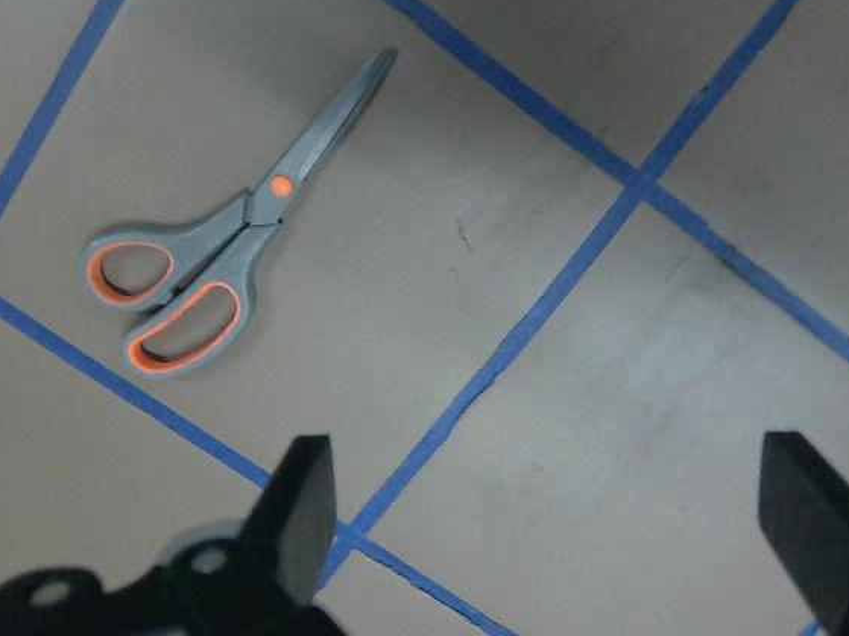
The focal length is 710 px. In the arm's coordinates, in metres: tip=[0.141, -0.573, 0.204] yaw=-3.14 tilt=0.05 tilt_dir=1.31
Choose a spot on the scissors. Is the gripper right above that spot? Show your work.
Scissors: pixel (211, 255)
Where the gripper would land: (532, 254)
Offset right in the image ~ -0.150 m
Offset up in the image ~ 0.003 m
Image right, in the arm's axes = (cos(yaw), sin(yaw)) = (cos(-3.14), sin(-3.14)) = (-1.000, -0.002)
Image up, in the arm's axes = (-sin(yaw), cos(yaw)) = (0.002, -1.000)
Move = offset right * image right + offset up * image up = -0.150 * (-1.000, -0.002) + 0.003 * (0.002, -1.000) = (0.150, -0.003) m
New position = tip + move = (0.141, -0.573) + (0.150, -0.003) = (0.291, -0.576) m
Distance to move = sqrt(0.150**2 + (-0.003)**2) = 0.150 m
Lined up (within 0.02 m)? 0.150 >= 0.02, so no
